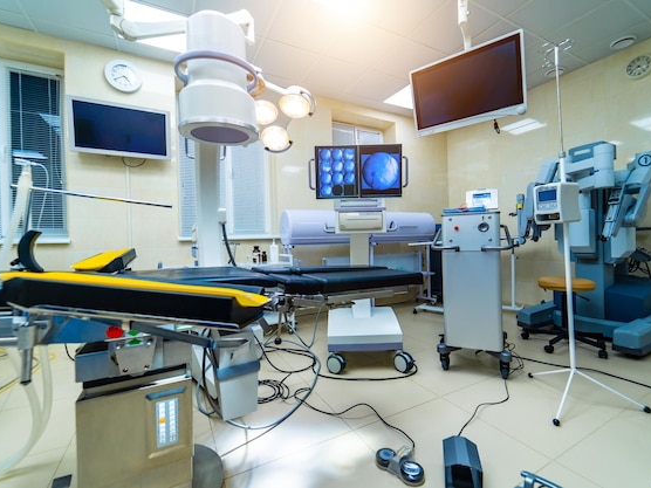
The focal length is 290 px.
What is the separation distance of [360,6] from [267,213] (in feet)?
7.73

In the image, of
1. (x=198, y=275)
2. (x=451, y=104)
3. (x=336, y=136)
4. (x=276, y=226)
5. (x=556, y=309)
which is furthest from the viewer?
(x=336, y=136)

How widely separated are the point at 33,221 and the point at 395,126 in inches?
180

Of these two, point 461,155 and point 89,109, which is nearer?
point 89,109

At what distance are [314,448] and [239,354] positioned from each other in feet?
2.09

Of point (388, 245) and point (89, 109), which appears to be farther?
point (388, 245)

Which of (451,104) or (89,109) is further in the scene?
(89,109)

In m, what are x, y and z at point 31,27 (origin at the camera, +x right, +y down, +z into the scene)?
(-2.61, -1.93, 2.71)

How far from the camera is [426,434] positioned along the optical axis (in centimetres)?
141

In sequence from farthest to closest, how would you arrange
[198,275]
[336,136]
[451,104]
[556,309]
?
1. [336,136]
2. [556,309]
3. [451,104]
4. [198,275]

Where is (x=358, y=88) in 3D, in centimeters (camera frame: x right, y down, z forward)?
(45, -203, 374)

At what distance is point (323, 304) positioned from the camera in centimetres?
90

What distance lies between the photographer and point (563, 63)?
3216 millimetres

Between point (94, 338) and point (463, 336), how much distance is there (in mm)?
2061

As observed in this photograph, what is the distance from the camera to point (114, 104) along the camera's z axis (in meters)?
2.93

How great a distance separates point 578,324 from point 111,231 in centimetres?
457

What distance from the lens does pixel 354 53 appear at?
3.05 meters

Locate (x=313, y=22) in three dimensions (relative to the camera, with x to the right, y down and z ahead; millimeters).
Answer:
(-102, -2005, 2628)

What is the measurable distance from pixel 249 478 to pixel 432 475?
0.75 m

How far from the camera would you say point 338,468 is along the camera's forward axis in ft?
4.04

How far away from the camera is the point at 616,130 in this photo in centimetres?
303

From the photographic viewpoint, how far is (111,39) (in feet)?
9.33

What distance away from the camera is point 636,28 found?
2618 millimetres
